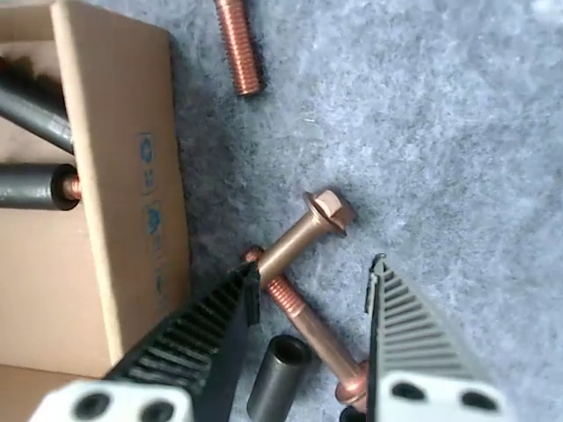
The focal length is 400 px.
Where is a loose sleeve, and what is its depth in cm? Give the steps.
Pixel: (280, 377)
Edges: (258, 372), (297, 389)
Size in the image = √((297 - 258)² + (389 - 372)²) = 43 px
True size ≈ 1.7 cm
Depth = focal length × true size / size in the image = 400 × 1.7 / 43 = 15.8 cm
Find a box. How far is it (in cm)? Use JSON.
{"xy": [115, 202], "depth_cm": 11.0}
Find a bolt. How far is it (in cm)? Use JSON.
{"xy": [238, 53], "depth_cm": 12.7}
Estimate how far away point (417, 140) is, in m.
0.131
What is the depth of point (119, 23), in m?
0.110
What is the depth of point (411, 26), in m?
0.121
